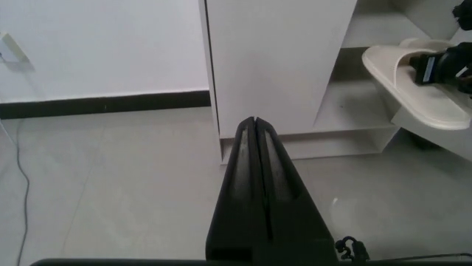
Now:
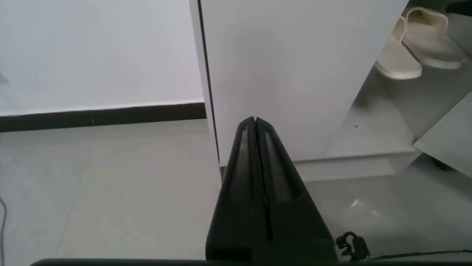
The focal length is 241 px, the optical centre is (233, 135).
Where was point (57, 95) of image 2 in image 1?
[76, 83]
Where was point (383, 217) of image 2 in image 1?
[368, 188]
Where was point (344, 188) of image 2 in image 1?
[332, 164]
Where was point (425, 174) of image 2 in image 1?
[406, 152]
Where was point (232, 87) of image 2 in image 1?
[231, 58]
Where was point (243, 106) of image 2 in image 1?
[239, 77]
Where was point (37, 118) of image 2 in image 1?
[57, 105]
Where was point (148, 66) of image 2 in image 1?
[157, 55]
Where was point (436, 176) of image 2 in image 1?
[416, 153]
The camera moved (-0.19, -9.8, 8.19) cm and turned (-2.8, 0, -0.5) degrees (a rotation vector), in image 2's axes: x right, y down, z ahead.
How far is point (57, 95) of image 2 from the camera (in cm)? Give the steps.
In image 1: (76, 83)
Lens distortion: small
Corrected for the turn = (76, 83) rotated by (2.8, 0, 0.5) degrees = (75, 69)
Disparity in y = 69 - 95 = -26 px
Pixels from centre = 69 - 135 = -66 px
Depth = (focal length * move down - pixels from centre * move ahead) / disparity = (241 * (-9.8) - (-66) * 8.19) / (-26) = (-2361.8 - (-540.54)) / (-26) = -1821.26 / (-26) = 70.0 cm
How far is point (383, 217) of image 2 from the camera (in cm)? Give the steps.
In image 1: (368, 188)
Lens distortion: small
Corrected for the turn = (368, 188) rotated by (2.8, 0, 0.5) degrees = (366, 177)
Disparity in y = 177 - 217 = -40 px
Pixels from centre = 177 - 135 = 42 px
Depth = (focal length * move down - pixels from centre * move ahead) / disparity = (241 * (-9.8) - 42 * 8.19) / (-40) = (-2361.8 - 343.98) / (-40) = -2705.78 / (-40) = 67.6 cm
